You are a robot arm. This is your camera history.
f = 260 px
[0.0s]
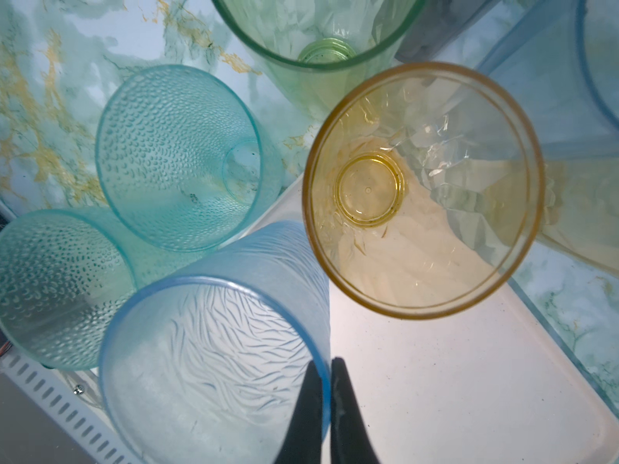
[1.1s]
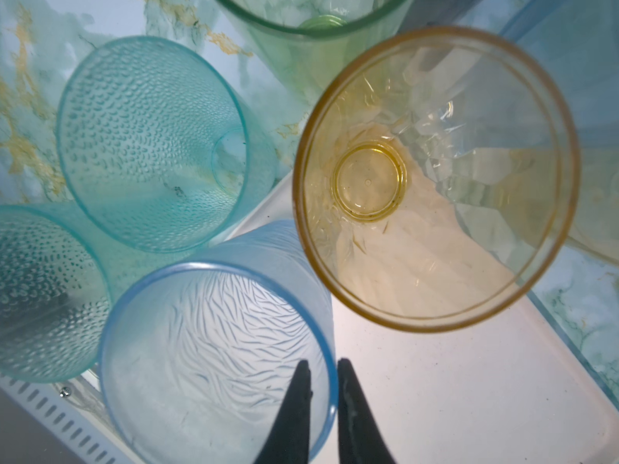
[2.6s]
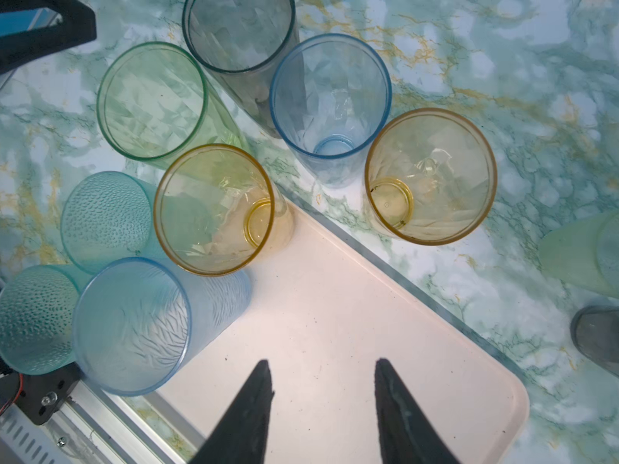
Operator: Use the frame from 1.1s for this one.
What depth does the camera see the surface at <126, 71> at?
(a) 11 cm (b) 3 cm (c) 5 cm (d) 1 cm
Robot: a
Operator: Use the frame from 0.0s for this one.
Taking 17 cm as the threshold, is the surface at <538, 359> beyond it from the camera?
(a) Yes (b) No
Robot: a
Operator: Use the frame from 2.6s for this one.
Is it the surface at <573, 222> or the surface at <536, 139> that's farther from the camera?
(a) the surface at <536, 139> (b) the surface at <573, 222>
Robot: a
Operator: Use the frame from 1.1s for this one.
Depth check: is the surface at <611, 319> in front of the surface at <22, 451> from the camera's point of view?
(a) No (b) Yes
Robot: b
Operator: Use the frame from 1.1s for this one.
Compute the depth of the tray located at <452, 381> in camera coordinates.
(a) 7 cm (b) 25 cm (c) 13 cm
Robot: b
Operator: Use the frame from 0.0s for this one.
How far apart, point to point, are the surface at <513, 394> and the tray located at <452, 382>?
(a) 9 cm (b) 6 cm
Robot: b
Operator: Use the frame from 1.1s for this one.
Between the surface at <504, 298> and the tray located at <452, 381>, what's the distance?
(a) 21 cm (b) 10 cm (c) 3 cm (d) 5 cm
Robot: a
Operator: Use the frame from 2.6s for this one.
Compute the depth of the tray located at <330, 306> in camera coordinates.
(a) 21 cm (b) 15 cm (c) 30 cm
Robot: c
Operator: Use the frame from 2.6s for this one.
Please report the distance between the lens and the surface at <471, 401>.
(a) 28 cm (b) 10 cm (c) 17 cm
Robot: a
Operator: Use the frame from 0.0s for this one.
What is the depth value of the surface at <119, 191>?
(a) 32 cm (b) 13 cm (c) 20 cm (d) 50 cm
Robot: b
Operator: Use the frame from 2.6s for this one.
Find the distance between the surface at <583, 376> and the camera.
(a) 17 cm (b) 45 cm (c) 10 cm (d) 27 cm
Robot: d
